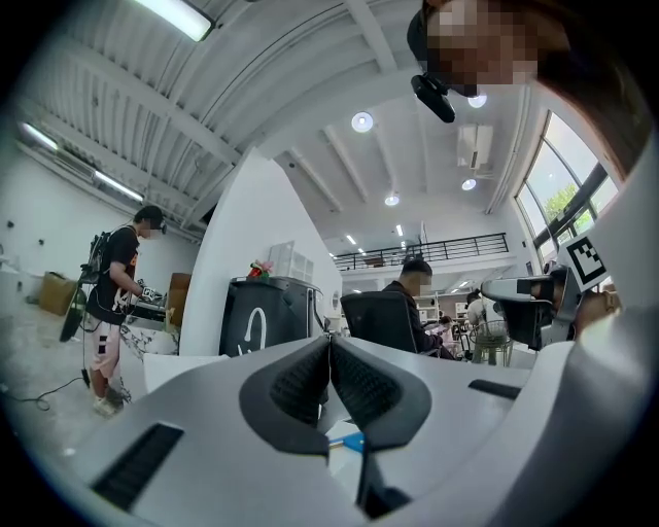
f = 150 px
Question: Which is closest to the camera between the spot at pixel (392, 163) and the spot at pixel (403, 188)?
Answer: spot at pixel (392, 163)

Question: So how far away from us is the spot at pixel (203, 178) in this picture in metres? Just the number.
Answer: 1.97

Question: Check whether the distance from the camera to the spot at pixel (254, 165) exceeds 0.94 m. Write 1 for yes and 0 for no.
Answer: 1

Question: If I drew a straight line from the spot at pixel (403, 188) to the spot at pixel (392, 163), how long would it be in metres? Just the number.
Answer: 1.55

